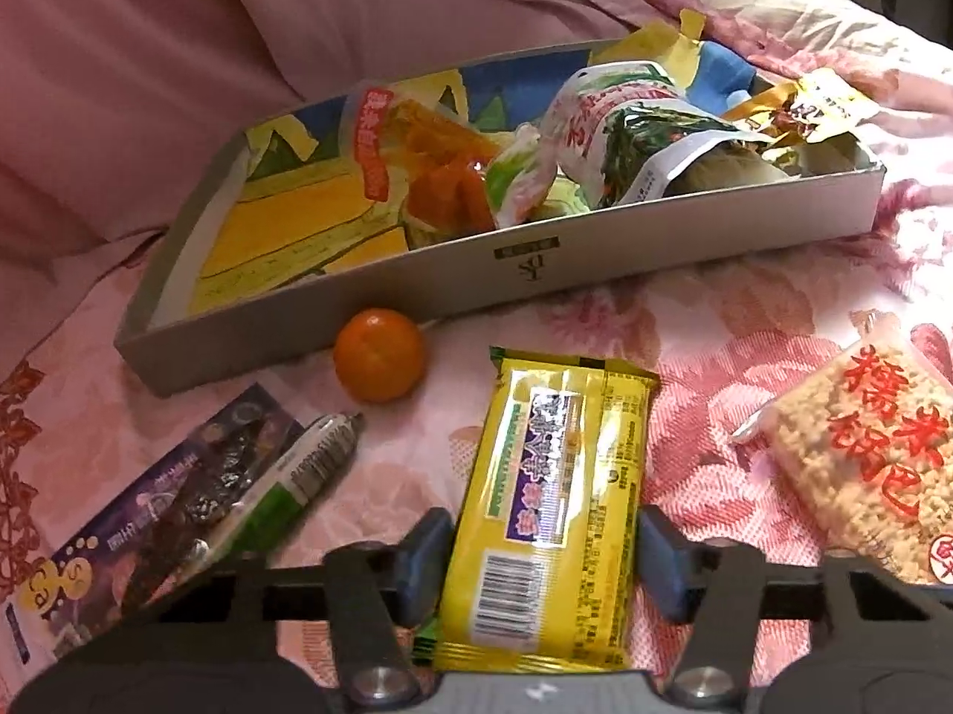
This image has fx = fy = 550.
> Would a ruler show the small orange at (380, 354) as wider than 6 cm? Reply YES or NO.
NO
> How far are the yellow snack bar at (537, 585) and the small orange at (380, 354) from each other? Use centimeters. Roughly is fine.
My estimate is 10 cm.
